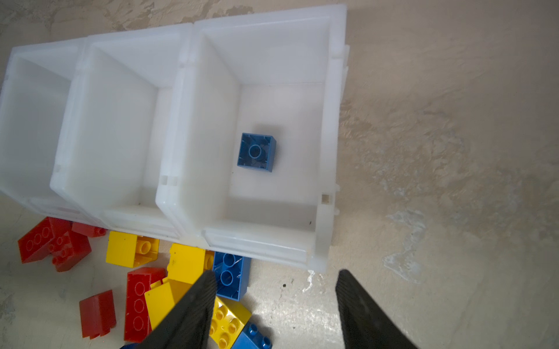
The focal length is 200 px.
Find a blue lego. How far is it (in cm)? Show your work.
Location: (257, 151)
Edge pixels: (239, 148), (274, 154)
Apparent size = √((274 - 239)² + (154 - 148)²) = 36 px
Real size ≈ 3.5 cm
Distance from the camera = focal length × real size / apparent size = 200 × 3.5 / 36 = 19.4 cm
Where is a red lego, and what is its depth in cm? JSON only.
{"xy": [97, 316], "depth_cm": 23.2}
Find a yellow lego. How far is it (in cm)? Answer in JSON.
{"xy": [132, 250], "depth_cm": 21.0}
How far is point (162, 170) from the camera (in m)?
0.15
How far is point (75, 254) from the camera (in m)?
0.25
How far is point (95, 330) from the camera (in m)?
0.23
